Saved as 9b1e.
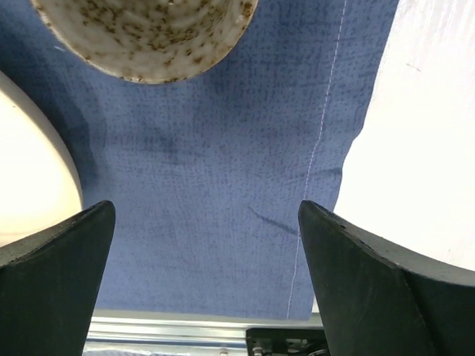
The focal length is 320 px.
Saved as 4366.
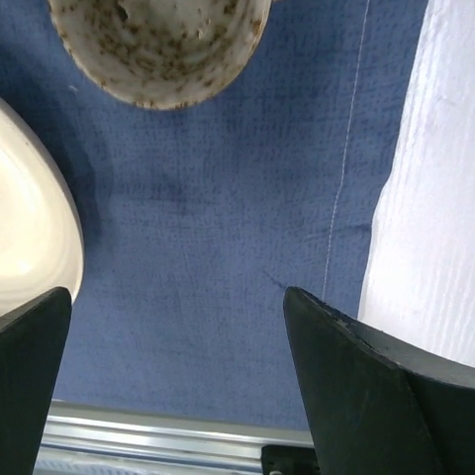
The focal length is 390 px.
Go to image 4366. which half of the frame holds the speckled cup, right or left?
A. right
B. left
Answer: B
